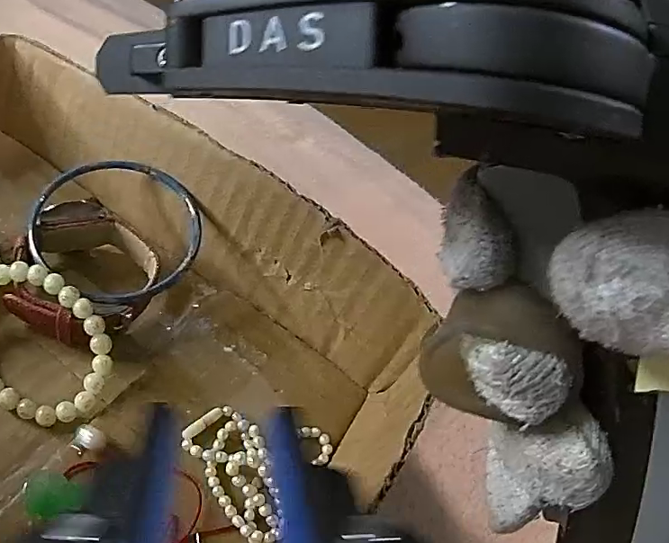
Query: Let me know whether point (265,65) is farther from the camera than 4 centimetres.
Result: yes
Query: Let me know whether point (457,441) is farther from the camera than 10 centimetres.
Result: yes
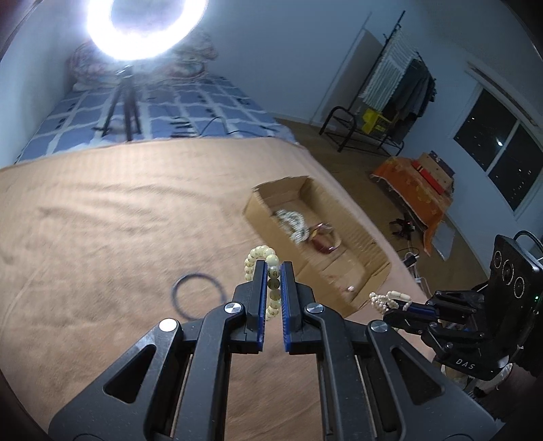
Query: Let me know whether point (143,356) is farther from the camera than 10 centimetres.
Result: no
Query: Let me know whether point (336,166) is farther from the camera than 200 centimetres.
Result: no
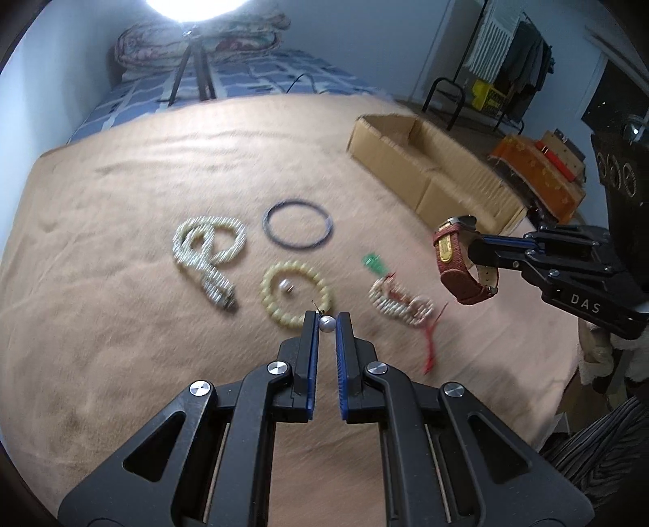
Query: Let me know whether point (187,384) is farther from the camera than 40 centimetres.
Result: no
Query: Let me know whether point (375,303) is farther from the camera than 31 centimetres.
Result: no
